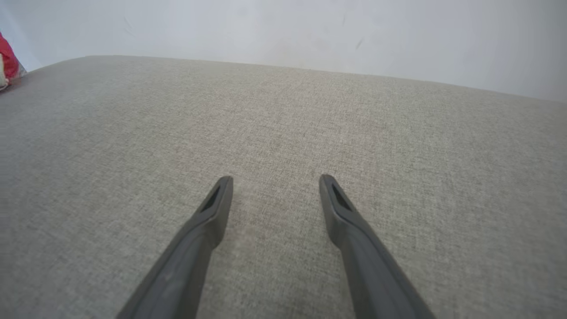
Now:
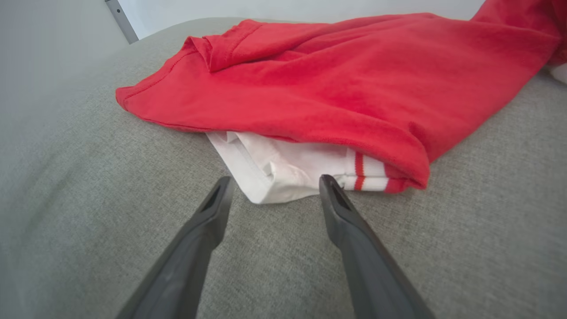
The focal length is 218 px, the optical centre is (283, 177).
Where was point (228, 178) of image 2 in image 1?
on the gripper
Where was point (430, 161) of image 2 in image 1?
hidden
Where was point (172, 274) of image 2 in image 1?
on the gripper
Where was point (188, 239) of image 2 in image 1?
on the gripper
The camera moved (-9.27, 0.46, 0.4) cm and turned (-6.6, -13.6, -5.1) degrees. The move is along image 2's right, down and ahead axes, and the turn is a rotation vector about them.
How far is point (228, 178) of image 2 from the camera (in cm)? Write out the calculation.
Same point in image 1: it moves with the camera, so can't triangulate
Depth by eye ≈ 10.6 cm
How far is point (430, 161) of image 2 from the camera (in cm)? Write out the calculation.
Same point in image 1: hidden, so can't triangulate
Depth by eye ≈ 11.7 cm
